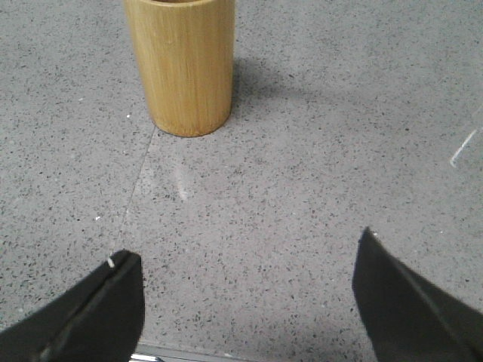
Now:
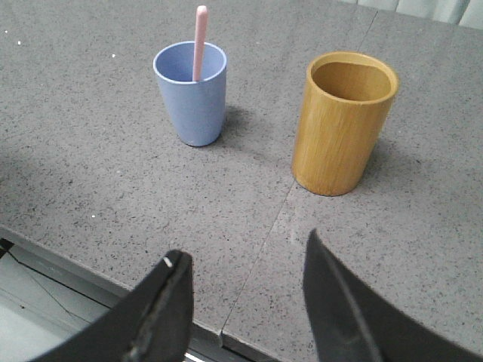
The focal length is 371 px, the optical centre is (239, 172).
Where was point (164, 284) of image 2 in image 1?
on the gripper
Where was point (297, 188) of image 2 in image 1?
[160, 135]
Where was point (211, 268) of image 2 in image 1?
[60, 261]
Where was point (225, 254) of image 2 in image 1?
[76, 239]
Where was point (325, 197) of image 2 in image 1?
[194, 139]
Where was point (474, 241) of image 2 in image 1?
[358, 149]
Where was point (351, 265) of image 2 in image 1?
[234, 210]
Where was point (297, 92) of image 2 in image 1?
hidden
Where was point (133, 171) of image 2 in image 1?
out of view
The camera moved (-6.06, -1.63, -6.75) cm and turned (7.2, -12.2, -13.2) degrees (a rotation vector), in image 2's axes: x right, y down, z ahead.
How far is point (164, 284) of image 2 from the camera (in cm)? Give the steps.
In image 1: it moves with the camera, so can't triangulate
Depth ~ 9.0 cm
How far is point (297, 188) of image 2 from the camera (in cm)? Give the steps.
In image 1: (160, 135)
Lens distortion: small
With the camera's turn undone = (160, 135) rotated by (-7.2, 12.2, 13.2) degrees = (245, 174)
Disparity in x = 245 - 297 = -52 px
Pixels from centre = 245 - 239 = 6 px
Depth = (focal length * move right - pixels from centre * move ahead) / disparity = (371 * (-6.06) - 6 * (-6.75)) / (-52) = (-2248.26 - (-40.5)) / (-52) = -2207.76 / (-52) = 42.5 cm
